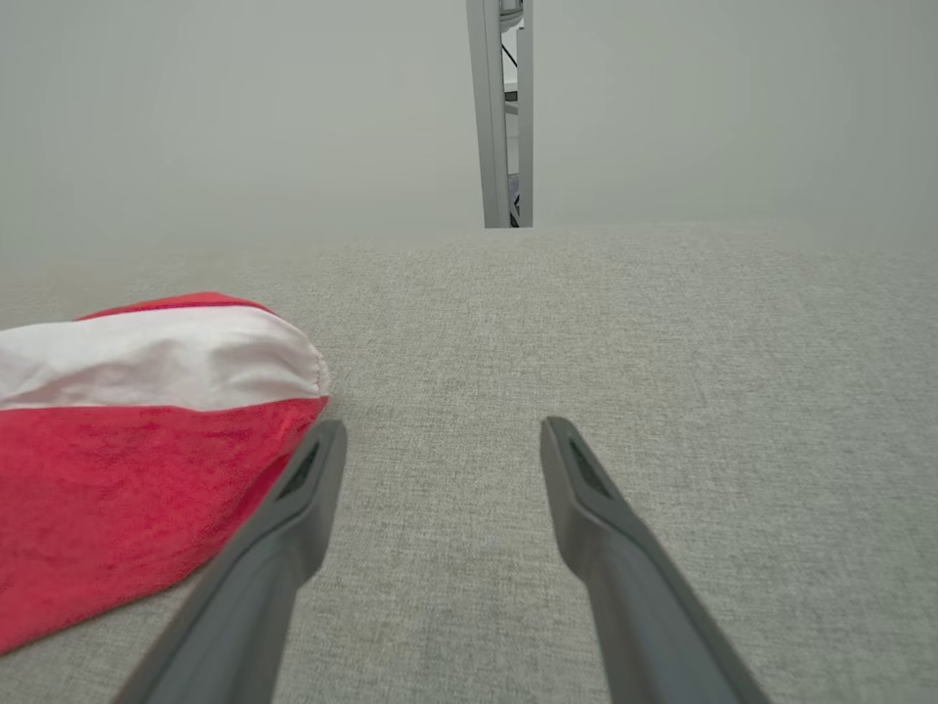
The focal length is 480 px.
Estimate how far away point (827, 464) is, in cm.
16.5
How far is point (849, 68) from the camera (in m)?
0.471
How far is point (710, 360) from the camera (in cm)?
21.2
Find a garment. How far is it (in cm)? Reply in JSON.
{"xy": [52, 456], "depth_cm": 15.5}
